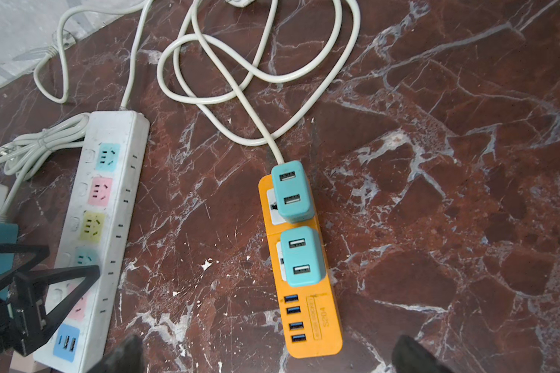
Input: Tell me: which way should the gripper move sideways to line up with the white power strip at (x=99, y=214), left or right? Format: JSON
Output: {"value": "left"}
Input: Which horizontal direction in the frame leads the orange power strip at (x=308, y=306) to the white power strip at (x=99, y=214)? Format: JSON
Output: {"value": "left"}
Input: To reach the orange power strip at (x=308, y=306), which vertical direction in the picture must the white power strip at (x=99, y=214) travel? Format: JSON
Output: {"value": "down"}
